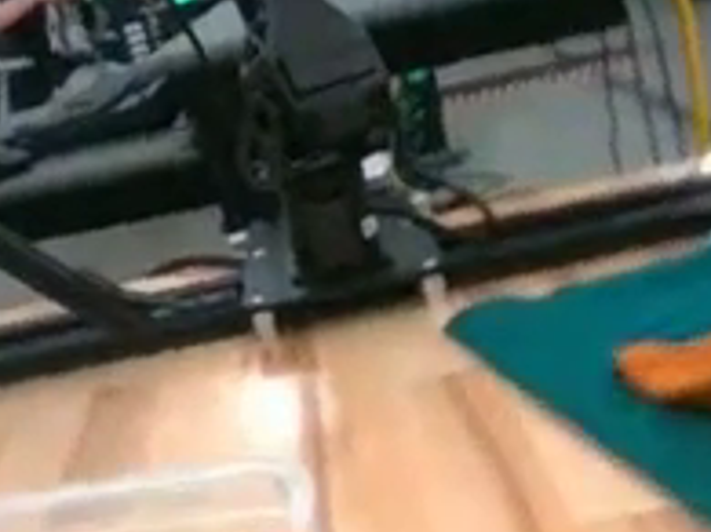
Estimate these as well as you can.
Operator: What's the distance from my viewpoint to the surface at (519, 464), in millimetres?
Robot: It's about 524 millimetres away.
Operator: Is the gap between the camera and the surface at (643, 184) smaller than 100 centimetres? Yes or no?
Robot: Yes
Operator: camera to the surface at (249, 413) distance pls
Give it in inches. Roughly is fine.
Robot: About 25 inches.
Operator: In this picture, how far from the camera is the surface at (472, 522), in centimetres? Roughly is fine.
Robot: 48 centimetres.
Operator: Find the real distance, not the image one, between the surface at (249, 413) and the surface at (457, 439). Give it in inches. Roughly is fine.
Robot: Around 5 inches, point to point.
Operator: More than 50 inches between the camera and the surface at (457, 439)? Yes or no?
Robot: No
